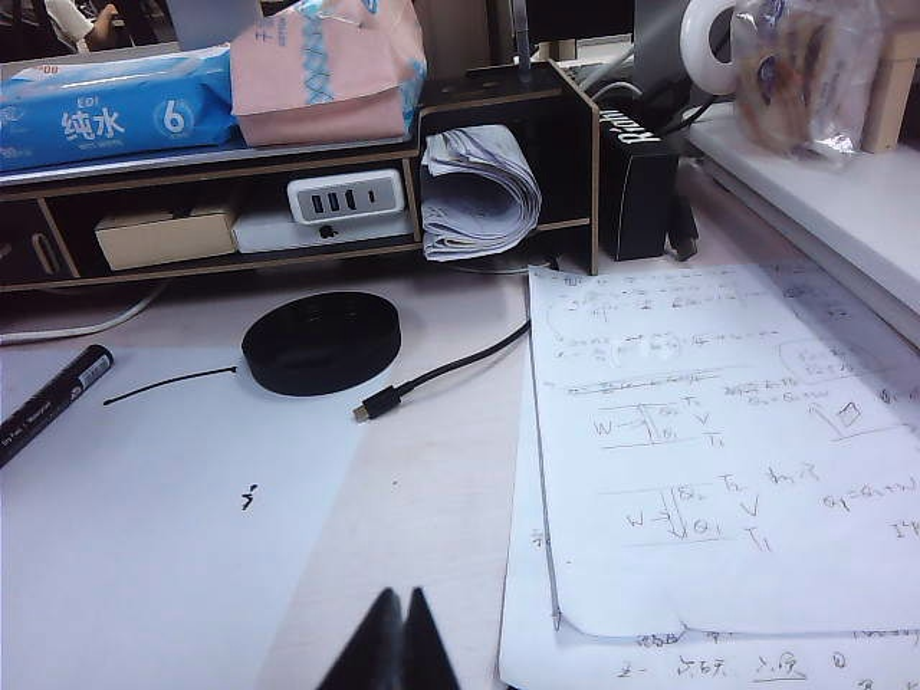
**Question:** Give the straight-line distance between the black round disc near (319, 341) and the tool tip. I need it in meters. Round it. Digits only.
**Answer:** 0.35

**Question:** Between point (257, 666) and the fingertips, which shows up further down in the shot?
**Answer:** point (257, 666)

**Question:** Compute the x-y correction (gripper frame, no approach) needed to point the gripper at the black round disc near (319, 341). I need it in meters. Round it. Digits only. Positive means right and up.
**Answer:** (-0.10, -0.14)

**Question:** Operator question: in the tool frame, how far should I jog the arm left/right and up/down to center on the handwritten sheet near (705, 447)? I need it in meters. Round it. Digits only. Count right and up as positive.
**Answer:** (0.12, -0.13)

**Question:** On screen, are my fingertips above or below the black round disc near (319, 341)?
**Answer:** below

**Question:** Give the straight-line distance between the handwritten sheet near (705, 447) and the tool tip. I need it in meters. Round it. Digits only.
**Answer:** 0.25

